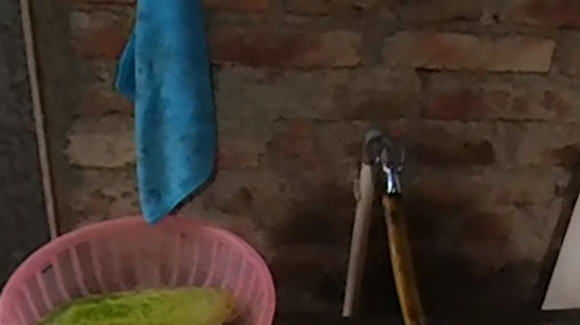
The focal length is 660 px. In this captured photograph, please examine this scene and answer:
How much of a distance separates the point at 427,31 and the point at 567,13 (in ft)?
0.58

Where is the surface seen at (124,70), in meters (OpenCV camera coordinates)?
(-0.176, -0.099, 0.738)

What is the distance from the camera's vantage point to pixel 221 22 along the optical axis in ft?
2.42

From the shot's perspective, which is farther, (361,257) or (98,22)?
(361,257)

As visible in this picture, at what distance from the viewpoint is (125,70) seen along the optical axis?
29.04 inches

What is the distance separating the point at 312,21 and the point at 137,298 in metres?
0.35

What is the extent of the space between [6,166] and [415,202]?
23.52 inches

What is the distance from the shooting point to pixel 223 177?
82.4 centimetres

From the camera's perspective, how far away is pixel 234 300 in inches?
30.75

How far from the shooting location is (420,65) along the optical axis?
0.79 meters

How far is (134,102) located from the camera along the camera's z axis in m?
0.75

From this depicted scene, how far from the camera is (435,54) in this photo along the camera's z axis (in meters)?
0.78

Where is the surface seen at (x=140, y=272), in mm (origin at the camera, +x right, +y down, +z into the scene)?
(-183, 137, 846)

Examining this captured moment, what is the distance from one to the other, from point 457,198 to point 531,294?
0.701 feet

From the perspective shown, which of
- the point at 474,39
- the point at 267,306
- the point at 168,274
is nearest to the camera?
the point at 267,306

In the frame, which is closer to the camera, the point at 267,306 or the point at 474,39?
the point at 267,306

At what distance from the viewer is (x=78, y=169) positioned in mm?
798

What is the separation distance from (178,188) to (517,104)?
1.414 feet

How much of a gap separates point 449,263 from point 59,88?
1.824 feet

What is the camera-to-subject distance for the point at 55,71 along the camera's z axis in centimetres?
74.2

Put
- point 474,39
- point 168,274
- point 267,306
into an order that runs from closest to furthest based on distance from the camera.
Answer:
point 267,306, point 474,39, point 168,274

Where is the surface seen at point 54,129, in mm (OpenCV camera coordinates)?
(-259, -36, 770)
